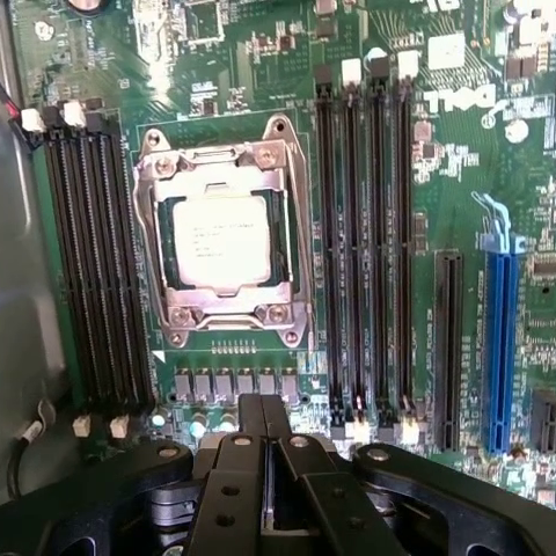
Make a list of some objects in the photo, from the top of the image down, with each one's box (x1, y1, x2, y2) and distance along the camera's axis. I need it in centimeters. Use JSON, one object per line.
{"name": "black RAM slot", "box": [315, 74, 345, 434], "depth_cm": 19.0}
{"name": "black RAM slot", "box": [394, 79, 414, 414], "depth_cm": 19.1}
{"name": "black PCIe slot", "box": [367, 79, 390, 420], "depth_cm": 17.8}
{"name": "black RAM slot", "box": [343, 88, 367, 418], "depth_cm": 19.4}
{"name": "metal CPU socket bracket", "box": [133, 115, 312, 348], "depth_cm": 19.4}
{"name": "black RAM slot", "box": [46, 122, 154, 416], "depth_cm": 21.7}
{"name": "black RAM slot", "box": [434, 253, 463, 452], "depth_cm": 18.8}
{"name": "blue PCIe slot", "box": [484, 253, 519, 454], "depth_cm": 18.2}
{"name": "black cable", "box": [6, 437, 30, 500], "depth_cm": 21.1}

